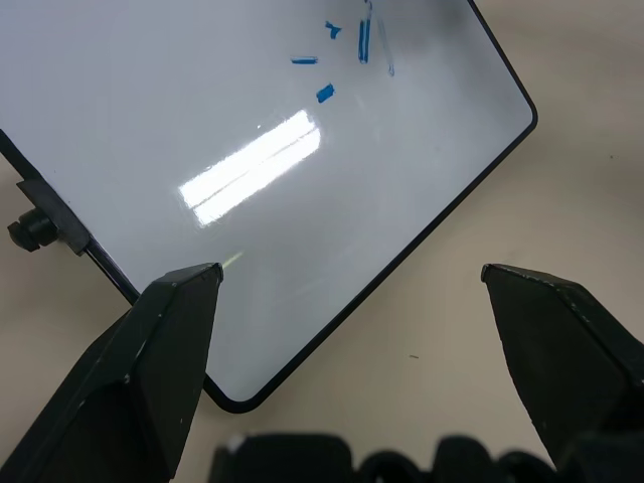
From the lens, the black knob is about 109 millimeters away.
The physical width of the black knob comes out to 11 millimeters.
